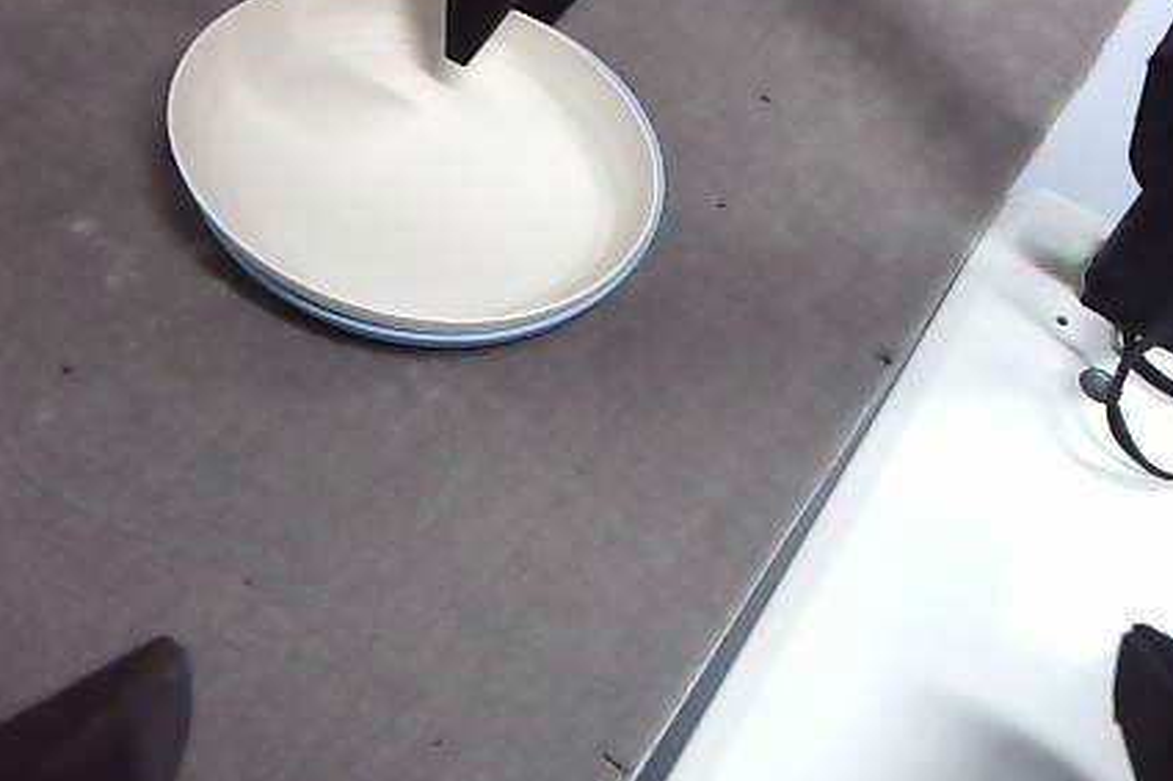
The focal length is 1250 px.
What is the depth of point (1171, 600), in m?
0.509
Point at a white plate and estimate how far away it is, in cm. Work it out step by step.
Location: (401, 169)
Endpoints: (171, 79), (647, 248)
Size in the image = sqrt((647 - 171)**2 + (248 - 79)**2) = 505 px
Physical size ~ 20.8 cm
Depth = focal length * physical size / size in the image = 1250 * 20.8 / 505 = 51.5 cm
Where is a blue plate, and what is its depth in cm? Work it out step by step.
Location: (459, 338)
Endpoints: (169, 81), (649, 247)
Size in the image = sqrt((649 - 169)**2 + (247 - 81)**2) = 508 px
Physical size ~ 20.8 cm
Depth = focal length * physical size / size in the image = 1250 * 20.8 / 508 = 51.2 cm
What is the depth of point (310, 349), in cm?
49.7
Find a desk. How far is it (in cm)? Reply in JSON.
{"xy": [89, 448], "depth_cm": 45.1}
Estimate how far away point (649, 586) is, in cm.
46.9
